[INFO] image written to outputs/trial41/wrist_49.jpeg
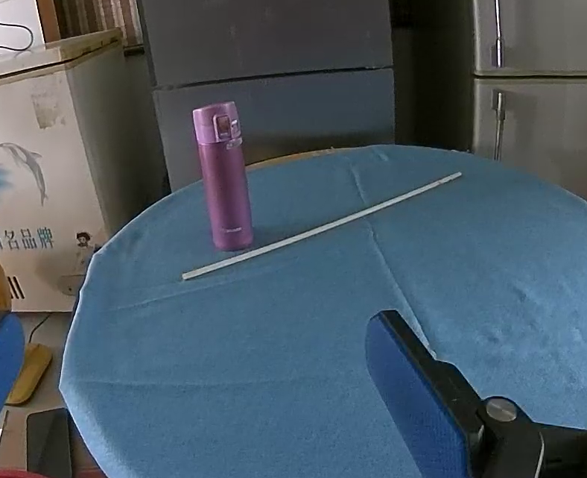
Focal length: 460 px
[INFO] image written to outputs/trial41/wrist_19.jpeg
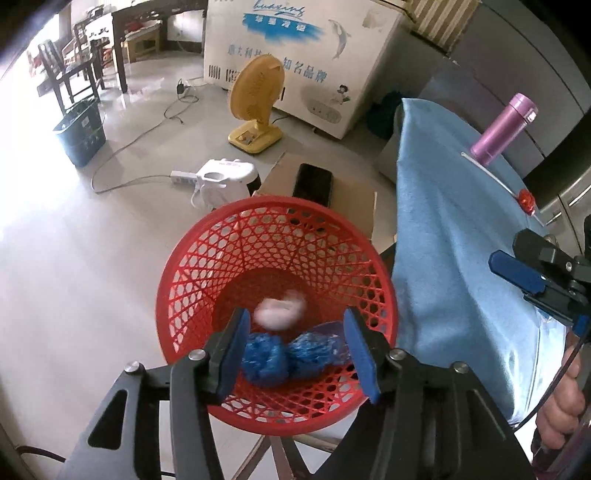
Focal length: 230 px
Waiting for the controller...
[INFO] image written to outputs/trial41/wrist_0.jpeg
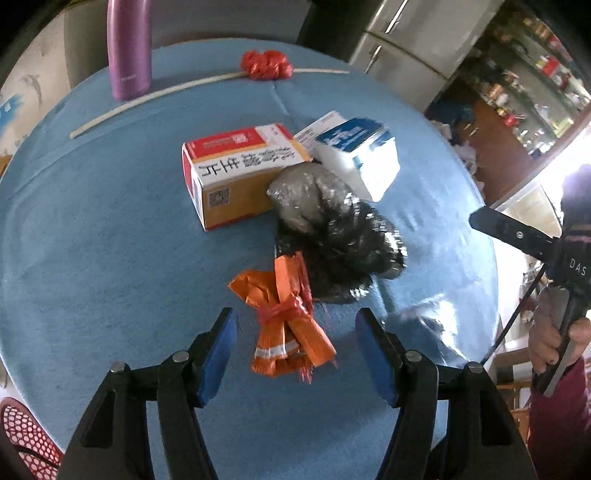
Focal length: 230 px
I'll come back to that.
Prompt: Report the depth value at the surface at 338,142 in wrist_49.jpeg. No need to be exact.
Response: 1.06 meters

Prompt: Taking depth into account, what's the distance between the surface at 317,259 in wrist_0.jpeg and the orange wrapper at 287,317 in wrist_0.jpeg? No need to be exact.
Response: 0.06 meters

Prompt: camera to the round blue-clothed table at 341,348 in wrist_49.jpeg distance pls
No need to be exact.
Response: 0.50 meters

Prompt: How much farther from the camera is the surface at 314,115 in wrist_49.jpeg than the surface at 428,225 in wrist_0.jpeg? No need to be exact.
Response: 0.78 meters

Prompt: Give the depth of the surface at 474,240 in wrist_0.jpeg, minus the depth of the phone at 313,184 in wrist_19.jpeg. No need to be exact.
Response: -0.14 meters

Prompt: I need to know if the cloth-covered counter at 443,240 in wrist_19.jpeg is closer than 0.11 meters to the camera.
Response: no

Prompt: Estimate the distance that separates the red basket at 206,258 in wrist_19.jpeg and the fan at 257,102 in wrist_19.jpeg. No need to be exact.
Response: 0.87 meters

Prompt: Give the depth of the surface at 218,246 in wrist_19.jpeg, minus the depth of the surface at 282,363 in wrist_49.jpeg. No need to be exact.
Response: -0.24 meters

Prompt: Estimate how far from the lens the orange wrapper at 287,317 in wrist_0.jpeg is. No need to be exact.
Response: 0.11 meters

